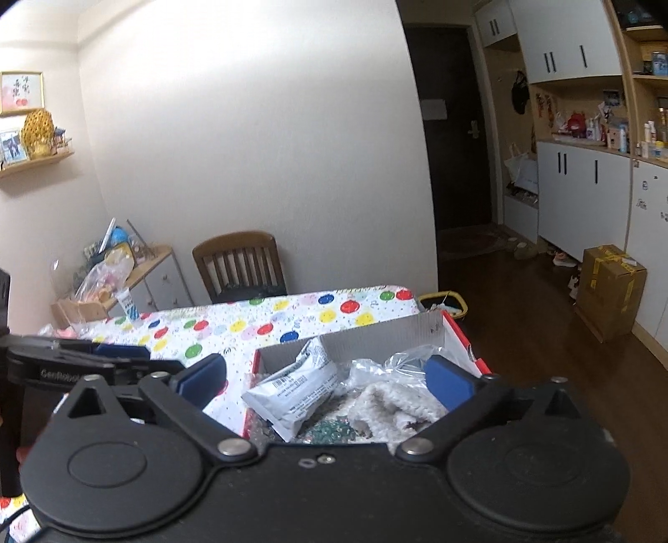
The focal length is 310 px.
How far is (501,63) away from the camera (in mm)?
2022

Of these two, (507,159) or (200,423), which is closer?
(200,423)

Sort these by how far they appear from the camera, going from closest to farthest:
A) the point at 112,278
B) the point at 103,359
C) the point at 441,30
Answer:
the point at 103,359
the point at 112,278
the point at 441,30

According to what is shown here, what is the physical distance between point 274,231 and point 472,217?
90.15 inches

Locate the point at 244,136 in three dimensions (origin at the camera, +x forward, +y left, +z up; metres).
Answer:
(1.207, 0.358, 0.640)

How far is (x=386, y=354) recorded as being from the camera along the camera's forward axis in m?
0.443

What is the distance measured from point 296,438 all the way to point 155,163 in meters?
1.420

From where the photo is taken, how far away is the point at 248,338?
64.8cm

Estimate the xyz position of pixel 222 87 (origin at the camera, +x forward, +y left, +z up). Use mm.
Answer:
(1104, 455, 858)

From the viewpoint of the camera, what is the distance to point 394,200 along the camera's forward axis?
4.352 feet

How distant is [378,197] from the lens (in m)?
1.320

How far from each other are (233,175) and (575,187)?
6.863 feet

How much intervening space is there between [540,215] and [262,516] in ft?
8.930

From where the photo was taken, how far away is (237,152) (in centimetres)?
123.8

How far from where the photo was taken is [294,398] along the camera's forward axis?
0.329 metres

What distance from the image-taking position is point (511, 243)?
2.332 metres

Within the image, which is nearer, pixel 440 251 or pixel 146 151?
pixel 146 151

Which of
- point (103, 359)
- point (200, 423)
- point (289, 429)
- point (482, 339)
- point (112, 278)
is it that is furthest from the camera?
point (482, 339)

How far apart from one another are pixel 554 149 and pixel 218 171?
7.158 feet

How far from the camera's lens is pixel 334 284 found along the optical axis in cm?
150.4

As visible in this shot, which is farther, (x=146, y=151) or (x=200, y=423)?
(x=146, y=151)

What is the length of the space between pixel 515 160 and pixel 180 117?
2720mm

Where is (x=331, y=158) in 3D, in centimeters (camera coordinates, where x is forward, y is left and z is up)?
(125.2, -1.7, 53.4)
